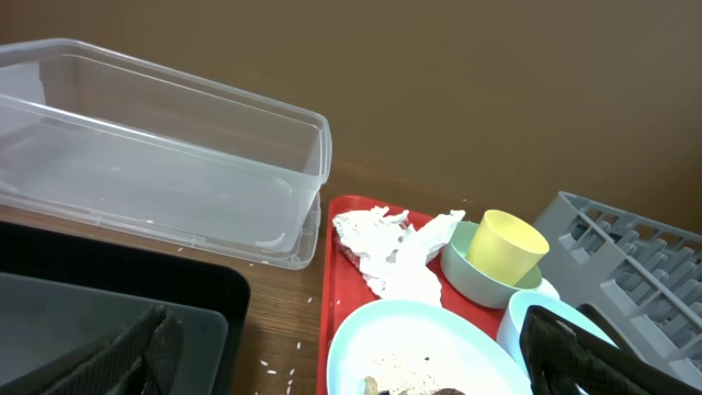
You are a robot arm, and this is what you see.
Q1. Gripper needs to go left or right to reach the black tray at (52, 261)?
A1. left

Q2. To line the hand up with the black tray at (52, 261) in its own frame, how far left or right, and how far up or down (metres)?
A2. left 0.219 / down 0.083

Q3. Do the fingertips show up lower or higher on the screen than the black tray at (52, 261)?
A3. lower

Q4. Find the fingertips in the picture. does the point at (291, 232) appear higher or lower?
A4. higher

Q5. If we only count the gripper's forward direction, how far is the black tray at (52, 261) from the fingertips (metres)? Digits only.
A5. 0.140

